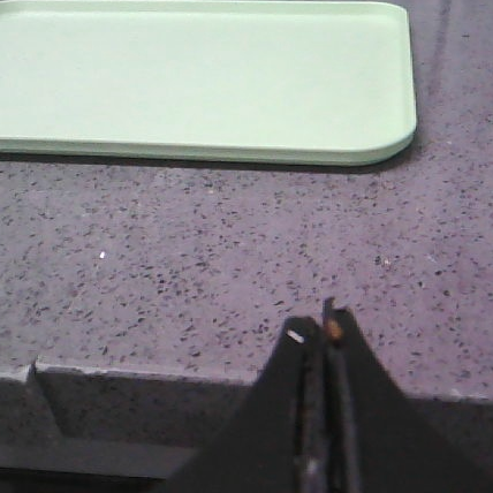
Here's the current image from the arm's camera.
| required lateral move for the light-green tray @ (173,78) | left |
| forward gap from the jaw tips along the gripper's pointing direction to the light-green tray | 28.8cm |
| Up/down to aim the gripper at the light-green tray (camera frame) | up |
